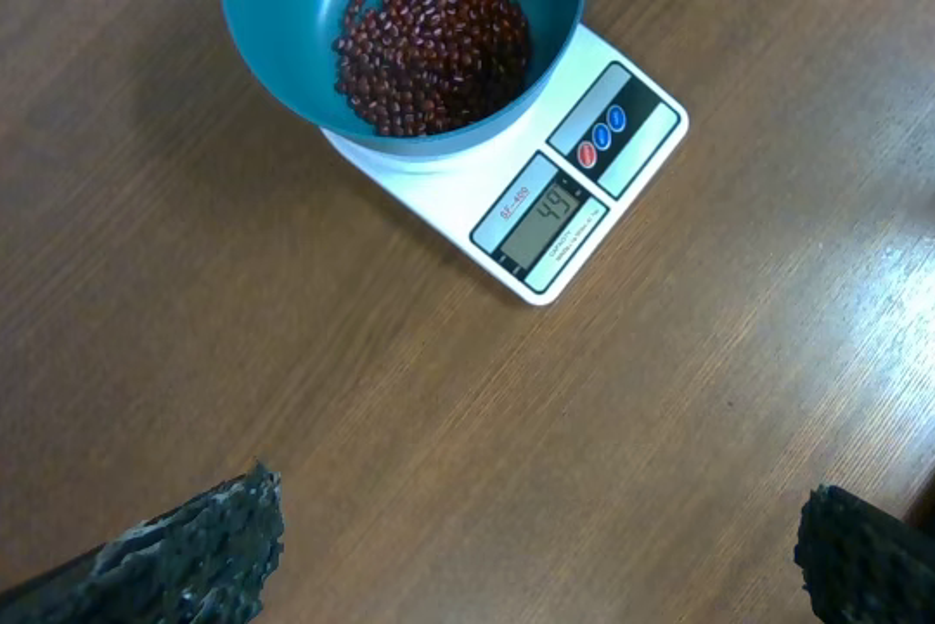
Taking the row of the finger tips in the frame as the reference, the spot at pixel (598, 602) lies below it.
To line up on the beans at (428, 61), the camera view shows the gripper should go up.
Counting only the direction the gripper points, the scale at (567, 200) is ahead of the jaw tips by 258 mm.
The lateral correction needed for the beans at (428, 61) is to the left.
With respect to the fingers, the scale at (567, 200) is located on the right.
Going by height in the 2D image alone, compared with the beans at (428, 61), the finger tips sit lower.
